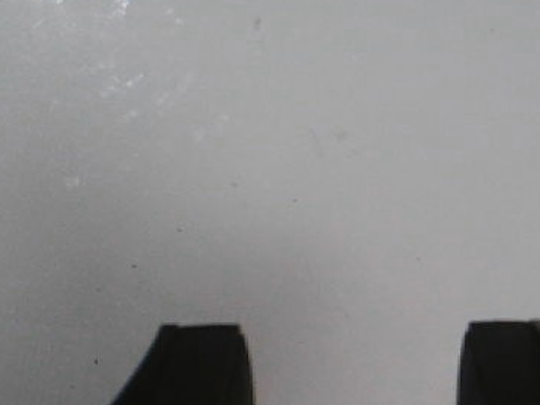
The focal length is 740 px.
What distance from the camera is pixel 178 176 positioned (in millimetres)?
302

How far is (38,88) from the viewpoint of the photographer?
0.307 meters

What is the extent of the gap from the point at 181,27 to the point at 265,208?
87mm

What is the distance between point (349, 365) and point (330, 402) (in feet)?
0.052

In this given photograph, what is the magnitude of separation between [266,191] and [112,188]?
0.199ft

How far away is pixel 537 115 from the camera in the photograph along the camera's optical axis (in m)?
0.324

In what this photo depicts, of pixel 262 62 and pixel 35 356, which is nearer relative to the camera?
pixel 35 356

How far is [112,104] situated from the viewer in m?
0.308

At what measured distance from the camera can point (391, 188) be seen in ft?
1.013

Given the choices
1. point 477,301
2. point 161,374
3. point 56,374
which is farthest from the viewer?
point 477,301

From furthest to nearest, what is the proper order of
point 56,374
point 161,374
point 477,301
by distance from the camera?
1. point 477,301
2. point 56,374
3. point 161,374

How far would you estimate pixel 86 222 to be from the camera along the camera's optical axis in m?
0.294

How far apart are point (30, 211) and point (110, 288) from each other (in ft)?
0.140

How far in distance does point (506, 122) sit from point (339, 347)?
12.5cm

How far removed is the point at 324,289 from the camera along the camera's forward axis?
11.62 inches

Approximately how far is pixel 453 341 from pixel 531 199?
0.236 feet

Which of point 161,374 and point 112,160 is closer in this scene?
point 161,374

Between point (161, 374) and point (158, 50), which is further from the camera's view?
point (158, 50)

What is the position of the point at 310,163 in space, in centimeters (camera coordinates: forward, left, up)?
(30.9, -1.7, 1.6)

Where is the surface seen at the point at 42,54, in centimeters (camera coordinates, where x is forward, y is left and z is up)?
(31.2, 9.2, 6.0)

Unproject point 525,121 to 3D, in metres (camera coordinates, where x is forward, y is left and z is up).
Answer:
(0.323, -0.114, 0.036)

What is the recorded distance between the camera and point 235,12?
325mm

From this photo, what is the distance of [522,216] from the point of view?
1.019 ft
